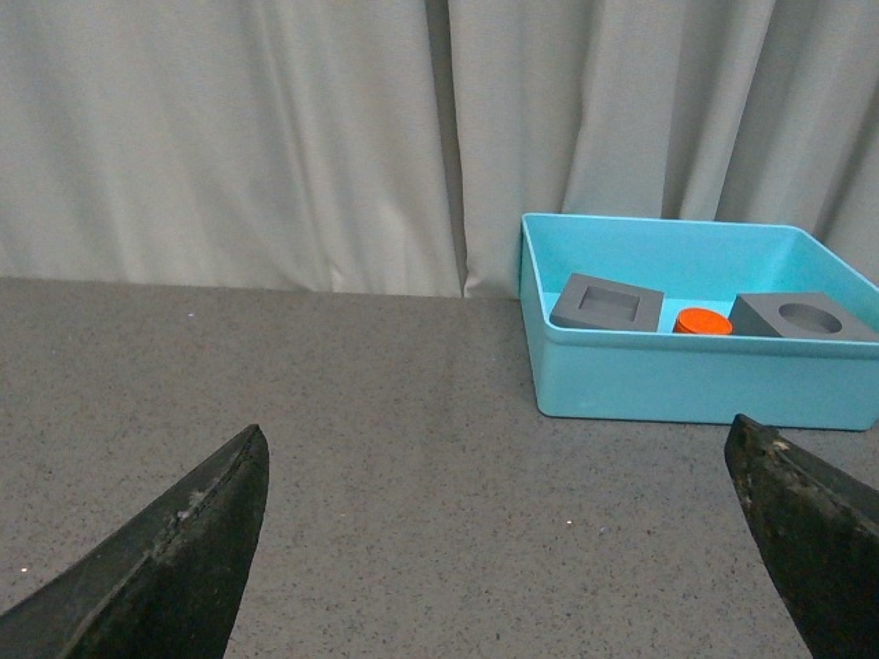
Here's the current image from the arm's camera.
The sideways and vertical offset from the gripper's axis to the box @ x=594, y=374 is 119 millimeters right and 185 millimeters down.
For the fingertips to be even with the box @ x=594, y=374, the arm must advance 298 millimeters.
